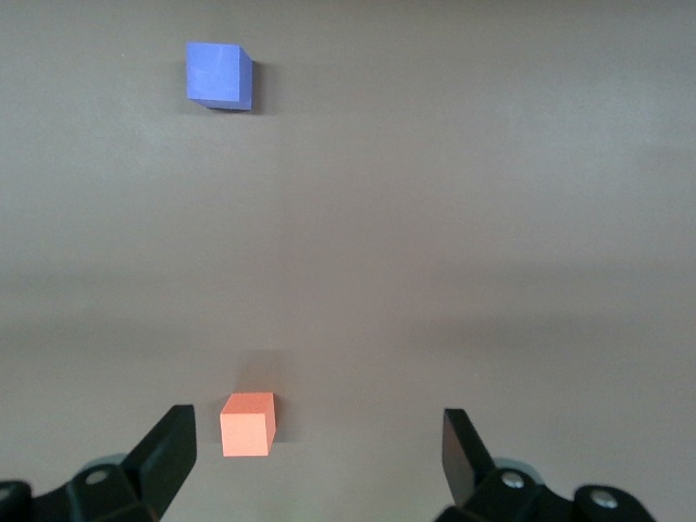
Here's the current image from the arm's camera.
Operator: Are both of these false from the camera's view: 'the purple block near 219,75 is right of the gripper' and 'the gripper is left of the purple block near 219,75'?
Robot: Yes
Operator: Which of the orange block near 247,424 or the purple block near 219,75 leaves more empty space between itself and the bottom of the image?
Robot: The purple block
